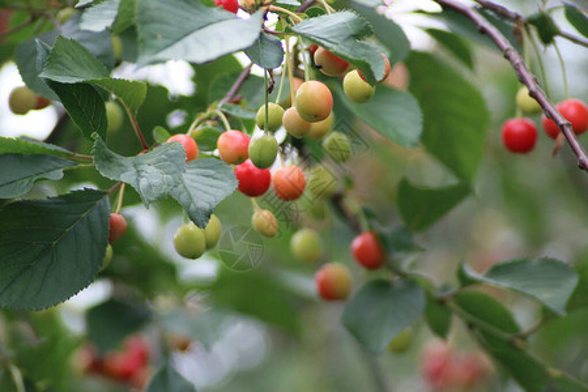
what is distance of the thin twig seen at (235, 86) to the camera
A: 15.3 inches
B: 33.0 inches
A
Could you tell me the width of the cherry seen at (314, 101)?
0.5 inches
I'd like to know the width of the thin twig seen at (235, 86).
0.1 inches
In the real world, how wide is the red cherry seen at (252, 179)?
0.5 inches
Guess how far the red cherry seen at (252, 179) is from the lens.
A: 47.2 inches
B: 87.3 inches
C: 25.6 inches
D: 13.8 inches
D
